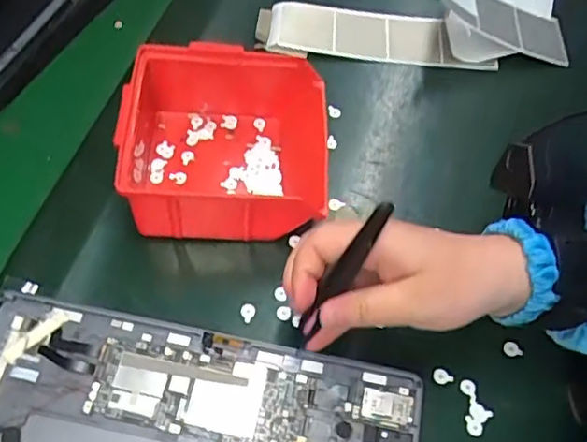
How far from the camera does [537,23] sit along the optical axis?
0.534 metres

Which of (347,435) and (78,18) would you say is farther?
(78,18)

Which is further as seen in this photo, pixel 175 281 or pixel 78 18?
pixel 78 18

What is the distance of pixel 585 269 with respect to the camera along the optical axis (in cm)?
33.1

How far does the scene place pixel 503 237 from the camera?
1.118 ft

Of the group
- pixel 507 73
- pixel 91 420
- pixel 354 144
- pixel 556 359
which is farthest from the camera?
pixel 507 73

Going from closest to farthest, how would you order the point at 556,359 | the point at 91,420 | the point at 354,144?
1. the point at 91,420
2. the point at 556,359
3. the point at 354,144

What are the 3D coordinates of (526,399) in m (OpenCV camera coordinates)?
(0.144, 0.110, 0.382)

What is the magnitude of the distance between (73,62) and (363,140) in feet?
0.799

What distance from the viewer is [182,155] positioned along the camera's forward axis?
0.450 m

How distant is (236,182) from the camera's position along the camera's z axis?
17.47 inches

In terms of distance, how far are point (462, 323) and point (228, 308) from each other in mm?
158

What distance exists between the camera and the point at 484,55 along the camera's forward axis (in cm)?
50.5

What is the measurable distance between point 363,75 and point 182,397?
29.2 centimetres

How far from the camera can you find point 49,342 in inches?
14.06

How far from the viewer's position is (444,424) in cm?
37.4

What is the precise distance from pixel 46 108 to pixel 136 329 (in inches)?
8.49

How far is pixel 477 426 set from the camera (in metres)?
0.374

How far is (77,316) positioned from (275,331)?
122mm

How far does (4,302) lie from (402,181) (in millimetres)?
280

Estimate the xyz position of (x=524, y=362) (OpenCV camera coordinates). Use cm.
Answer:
(14.8, 9.1, 39.4)

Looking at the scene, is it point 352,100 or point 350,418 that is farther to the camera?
point 352,100

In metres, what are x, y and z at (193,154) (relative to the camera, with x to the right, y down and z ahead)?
(-0.073, -0.049, 0.450)
